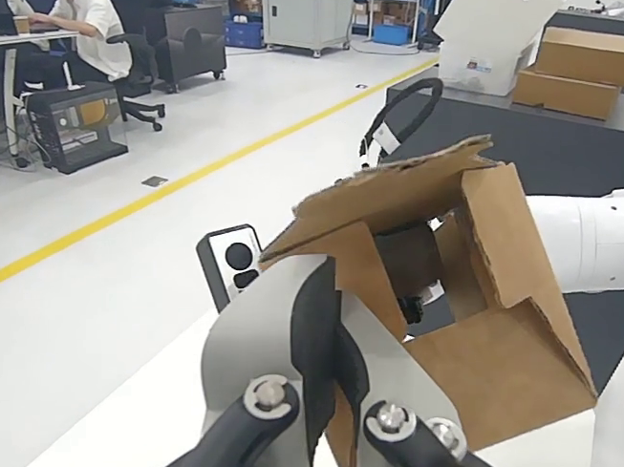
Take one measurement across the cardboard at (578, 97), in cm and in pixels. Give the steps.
True span ≈ 21.0 cm
Edge pixels: (516, 85), (614, 104)
Span in pixels = √((614 − 516)² + (104 − 85)²) = 100 px
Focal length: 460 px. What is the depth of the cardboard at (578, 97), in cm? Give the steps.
Depth = focal length × true span / span in pixels = 460 × 21.0 / 100 = 96.6 cm
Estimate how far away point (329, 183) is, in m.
2.75
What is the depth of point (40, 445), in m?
1.30
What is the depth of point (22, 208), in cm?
235.9
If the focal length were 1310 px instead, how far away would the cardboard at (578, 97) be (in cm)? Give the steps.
Depth = focal length × true span / span in pixels = 1310 × 21.0 / 100 = 275.1 cm
